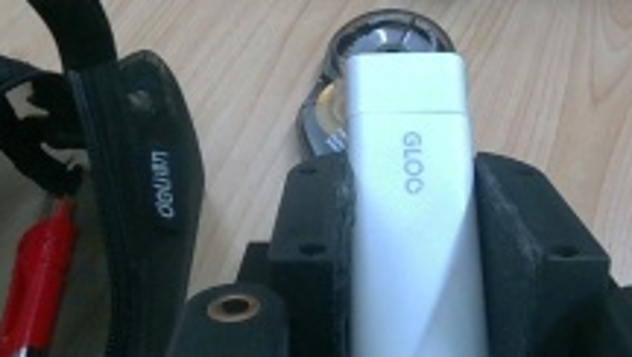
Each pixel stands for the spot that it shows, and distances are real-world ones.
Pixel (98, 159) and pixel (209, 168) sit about 91 mm from each other.
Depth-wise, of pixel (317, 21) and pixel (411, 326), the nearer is pixel (411, 326).
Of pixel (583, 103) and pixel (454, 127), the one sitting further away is pixel (583, 103).
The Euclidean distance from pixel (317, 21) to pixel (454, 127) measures 179 mm.
